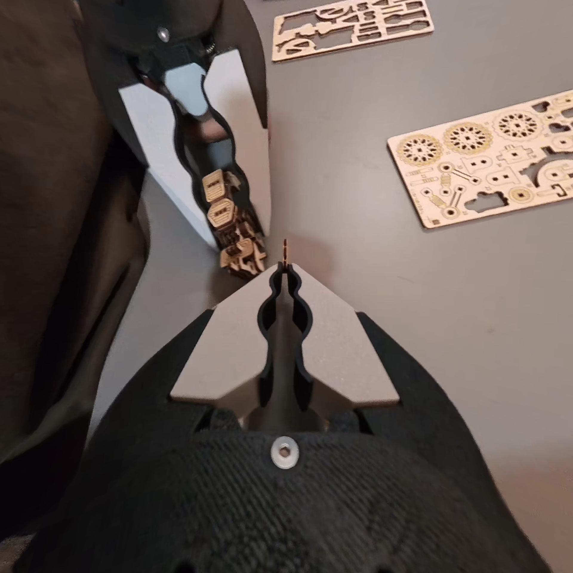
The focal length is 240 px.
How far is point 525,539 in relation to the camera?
42mm

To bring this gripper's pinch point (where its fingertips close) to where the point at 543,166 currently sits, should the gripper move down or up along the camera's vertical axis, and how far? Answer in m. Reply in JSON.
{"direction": "up", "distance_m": 0.070}

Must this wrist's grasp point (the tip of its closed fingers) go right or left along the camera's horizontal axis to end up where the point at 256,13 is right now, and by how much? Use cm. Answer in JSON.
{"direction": "left", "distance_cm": 3.8}

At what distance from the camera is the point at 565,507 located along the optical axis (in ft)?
0.362

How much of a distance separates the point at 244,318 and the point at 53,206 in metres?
0.148

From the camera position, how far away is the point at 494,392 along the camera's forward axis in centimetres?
13.0

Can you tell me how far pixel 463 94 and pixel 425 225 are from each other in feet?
0.458

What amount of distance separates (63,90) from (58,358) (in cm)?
17.7

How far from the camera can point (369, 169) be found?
19.7 cm

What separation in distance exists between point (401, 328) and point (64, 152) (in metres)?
0.242

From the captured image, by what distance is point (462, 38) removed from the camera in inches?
9.14

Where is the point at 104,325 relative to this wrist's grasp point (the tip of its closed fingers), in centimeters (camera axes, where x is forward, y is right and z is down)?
(3.1, -13.9, 4.4)

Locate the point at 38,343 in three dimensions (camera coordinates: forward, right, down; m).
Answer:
(0.128, -0.132, 0.030)

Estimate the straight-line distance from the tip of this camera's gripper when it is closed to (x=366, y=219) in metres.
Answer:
0.075

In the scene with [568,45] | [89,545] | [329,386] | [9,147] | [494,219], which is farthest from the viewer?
[568,45]

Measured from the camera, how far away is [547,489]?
0.372ft

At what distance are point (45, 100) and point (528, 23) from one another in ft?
1.324

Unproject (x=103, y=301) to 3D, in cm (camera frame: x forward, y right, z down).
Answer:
(18.3, -13.9, 1.2)

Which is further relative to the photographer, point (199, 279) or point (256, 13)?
point (256, 13)

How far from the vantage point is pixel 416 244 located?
0.550 feet

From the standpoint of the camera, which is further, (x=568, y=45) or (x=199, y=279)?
(x=568, y=45)

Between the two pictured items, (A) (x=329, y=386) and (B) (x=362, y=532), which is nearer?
(B) (x=362, y=532)

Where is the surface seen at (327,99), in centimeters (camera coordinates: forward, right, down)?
(23.4, 4.0, -18.2)

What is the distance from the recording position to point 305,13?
291 mm

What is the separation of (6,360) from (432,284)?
0.235m

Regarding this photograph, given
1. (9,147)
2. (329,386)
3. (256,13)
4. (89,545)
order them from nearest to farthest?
(89,545) < (329,386) < (9,147) < (256,13)

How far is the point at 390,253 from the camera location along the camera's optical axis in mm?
169
